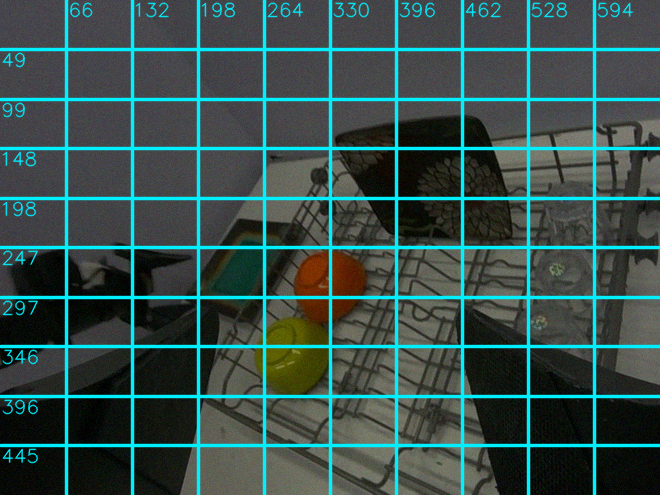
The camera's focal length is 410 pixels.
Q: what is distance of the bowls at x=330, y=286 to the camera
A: 56.8 cm.
